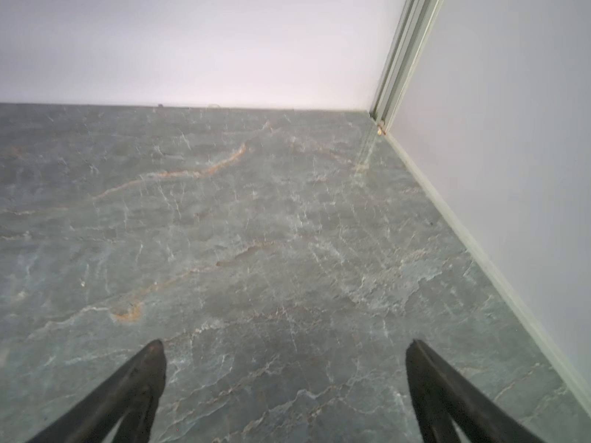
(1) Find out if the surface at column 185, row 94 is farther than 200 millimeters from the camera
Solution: yes
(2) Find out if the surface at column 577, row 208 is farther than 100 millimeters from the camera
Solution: yes
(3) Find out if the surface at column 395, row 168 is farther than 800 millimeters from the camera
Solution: no
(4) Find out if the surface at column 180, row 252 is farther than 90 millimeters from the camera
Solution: yes
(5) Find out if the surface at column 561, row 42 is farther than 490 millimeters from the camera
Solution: no
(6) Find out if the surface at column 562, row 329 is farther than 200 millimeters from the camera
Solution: yes
